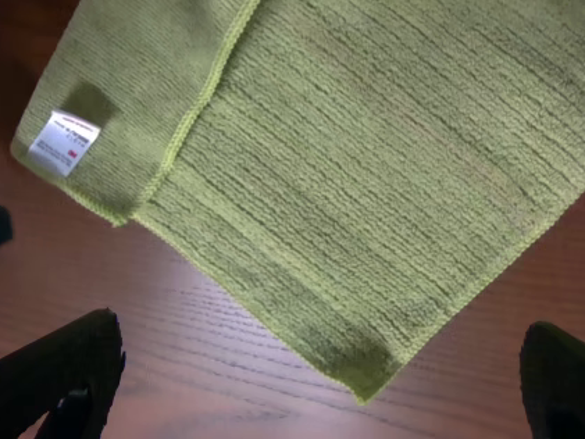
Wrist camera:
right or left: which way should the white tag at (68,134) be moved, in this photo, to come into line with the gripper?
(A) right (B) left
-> (A)
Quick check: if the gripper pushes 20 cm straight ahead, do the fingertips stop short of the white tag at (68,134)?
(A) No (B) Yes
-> (A)
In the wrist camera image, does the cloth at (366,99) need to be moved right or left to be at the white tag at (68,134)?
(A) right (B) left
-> (B)
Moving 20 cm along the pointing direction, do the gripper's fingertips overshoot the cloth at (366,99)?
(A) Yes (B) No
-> (A)
